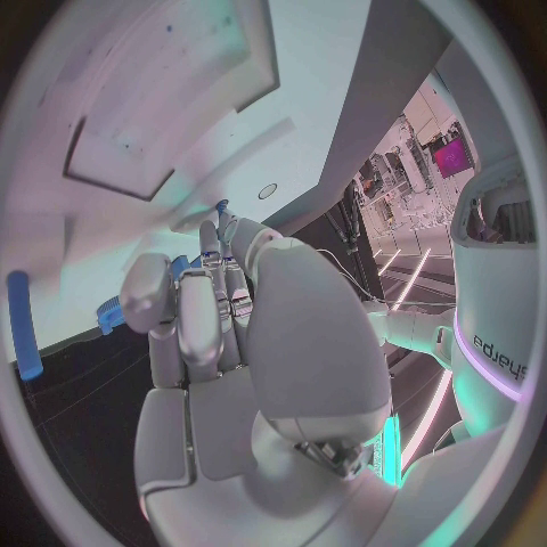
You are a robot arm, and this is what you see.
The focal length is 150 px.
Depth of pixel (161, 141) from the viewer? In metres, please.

0.037 metres.

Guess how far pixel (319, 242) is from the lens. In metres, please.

0.651 metres.

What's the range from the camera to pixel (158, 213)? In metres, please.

0.084 metres.

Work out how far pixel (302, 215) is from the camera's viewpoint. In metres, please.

0.412 metres.

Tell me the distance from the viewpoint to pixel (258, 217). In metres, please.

0.208 metres.

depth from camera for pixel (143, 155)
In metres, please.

0.035 metres.

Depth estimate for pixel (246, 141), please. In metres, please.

0.078 metres.

